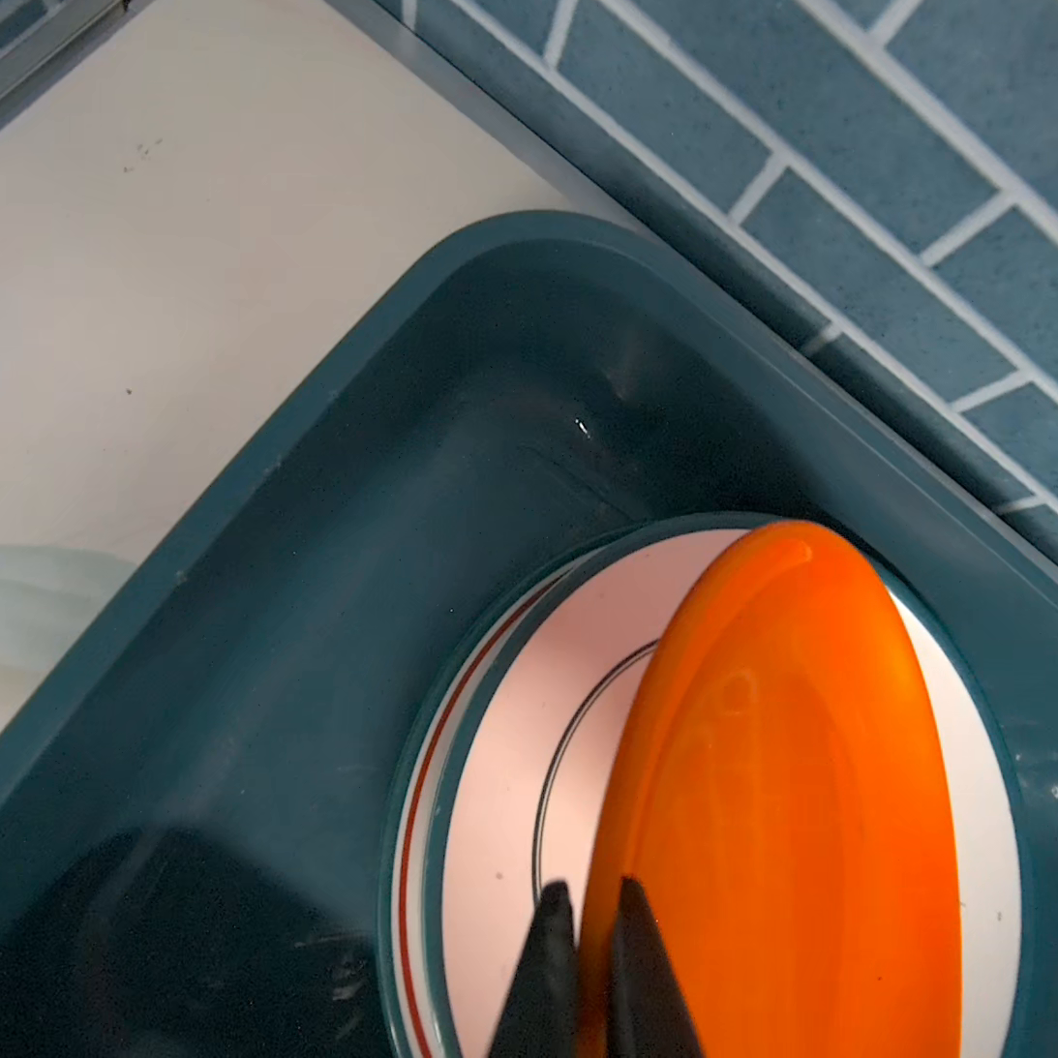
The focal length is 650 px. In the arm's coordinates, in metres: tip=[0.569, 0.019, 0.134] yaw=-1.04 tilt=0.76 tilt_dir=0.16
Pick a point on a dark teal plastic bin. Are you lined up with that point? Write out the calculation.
Dark teal plastic bin: at (286, 649)
Where the gripper would land if it went straight down: (489, 829)
Offset right in the picture ≈ -0.052 m
Offset up in the picture ≈ 0.041 m
Picture right, in the arm's axes = (cos(yaw), sin(yaw)) = (cos(-1.04), sin(-1.04)) = (0.506, -0.862)
Picture up, in the arm's axes = (-sin(yaw), cos(yaw)) = (0.862, 0.506)
Move = offset right · picture right + offset up · picture up = -0.052 · (0.506, -0.862) + 0.041 · (0.862, 0.506) = (0.009, 0.066) m
Goal = tip + move = (0.569, 0.019) + (0.009, 0.066) = (0.578, 0.085) m
Distance to move = √(0.009² + 0.066²) = 0.067 m
Lined up (within 0.02 m)? 0.067 ≥ 0.02, so no
